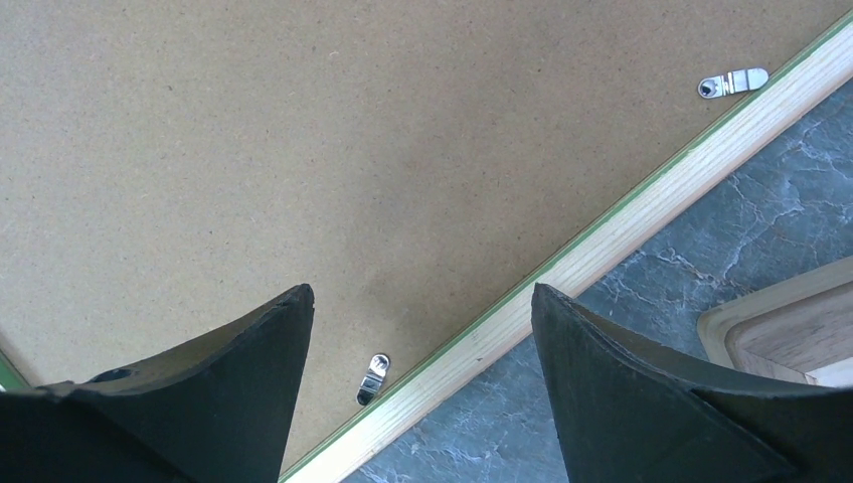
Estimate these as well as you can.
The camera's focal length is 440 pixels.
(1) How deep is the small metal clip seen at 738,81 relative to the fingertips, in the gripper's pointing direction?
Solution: Something like 62 mm.
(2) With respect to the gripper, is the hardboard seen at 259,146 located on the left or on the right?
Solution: I'm going with left.
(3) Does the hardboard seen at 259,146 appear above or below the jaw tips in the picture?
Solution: In the picture, the hardboard seen at 259,146 is above the jaw tips.
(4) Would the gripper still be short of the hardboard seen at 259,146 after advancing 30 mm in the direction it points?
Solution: yes
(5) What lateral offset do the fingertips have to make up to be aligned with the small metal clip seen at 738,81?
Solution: 114 mm to the right.
